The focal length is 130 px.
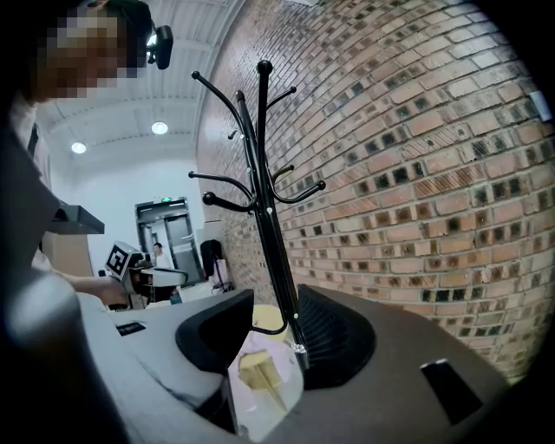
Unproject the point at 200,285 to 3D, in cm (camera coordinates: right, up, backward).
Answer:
(-288.5, -242.6, -428.0)

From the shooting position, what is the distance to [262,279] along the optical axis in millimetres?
1464

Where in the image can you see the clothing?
(259, 365)

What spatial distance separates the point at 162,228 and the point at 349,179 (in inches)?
228.97

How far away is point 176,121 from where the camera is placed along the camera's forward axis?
3.665 metres

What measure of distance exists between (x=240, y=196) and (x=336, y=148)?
1.222 metres

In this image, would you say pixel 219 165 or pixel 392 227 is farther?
pixel 219 165

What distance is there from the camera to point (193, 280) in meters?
4.423

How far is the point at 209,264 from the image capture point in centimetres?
263.2

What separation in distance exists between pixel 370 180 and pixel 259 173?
1.413 feet

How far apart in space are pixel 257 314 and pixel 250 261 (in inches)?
29.97

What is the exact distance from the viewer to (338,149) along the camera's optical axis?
1.642ft

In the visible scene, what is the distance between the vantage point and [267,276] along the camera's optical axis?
132.2 centimetres

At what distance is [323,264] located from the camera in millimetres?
687

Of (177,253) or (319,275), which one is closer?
(319,275)

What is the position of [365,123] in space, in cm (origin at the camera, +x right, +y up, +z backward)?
(35.3, 39.1, -37.7)

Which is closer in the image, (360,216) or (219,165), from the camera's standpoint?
(360,216)

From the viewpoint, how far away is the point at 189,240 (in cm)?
451.5
